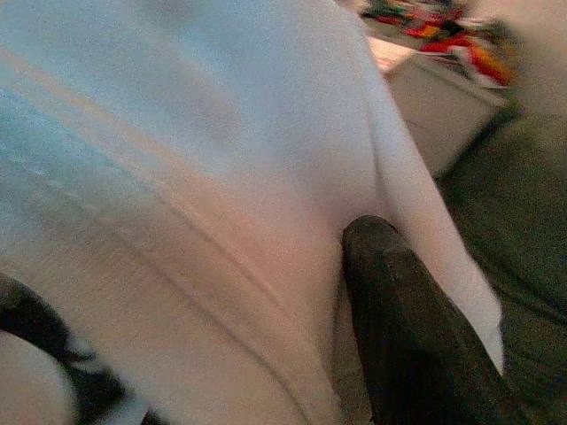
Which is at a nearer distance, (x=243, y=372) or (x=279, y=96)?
(x=243, y=372)

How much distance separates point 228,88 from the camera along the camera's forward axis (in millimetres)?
86

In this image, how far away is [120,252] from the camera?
0.061 m

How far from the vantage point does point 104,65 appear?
0.073 m

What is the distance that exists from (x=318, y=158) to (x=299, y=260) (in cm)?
2.8

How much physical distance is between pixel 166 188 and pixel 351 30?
70 millimetres

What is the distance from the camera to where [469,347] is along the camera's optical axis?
0.059 metres

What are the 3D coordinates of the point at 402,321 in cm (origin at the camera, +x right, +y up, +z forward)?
(2.1, -1.9, 6.1)

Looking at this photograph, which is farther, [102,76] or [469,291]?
[469,291]

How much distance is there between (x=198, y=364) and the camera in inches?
2.35

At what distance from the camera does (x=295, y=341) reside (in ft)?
0.214

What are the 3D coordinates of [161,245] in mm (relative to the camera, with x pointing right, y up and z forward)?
(-21, -6, 61)

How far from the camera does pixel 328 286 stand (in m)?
0.083

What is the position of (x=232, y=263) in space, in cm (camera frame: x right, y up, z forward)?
(-0.9, -1.0, 6.5)

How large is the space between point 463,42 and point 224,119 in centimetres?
113.8

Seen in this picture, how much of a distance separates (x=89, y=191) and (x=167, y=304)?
0.076 ft

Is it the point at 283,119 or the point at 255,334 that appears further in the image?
the point at 283,119

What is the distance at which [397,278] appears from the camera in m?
0.069

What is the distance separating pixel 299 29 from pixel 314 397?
0.084 metres

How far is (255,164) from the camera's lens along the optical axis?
86 mm
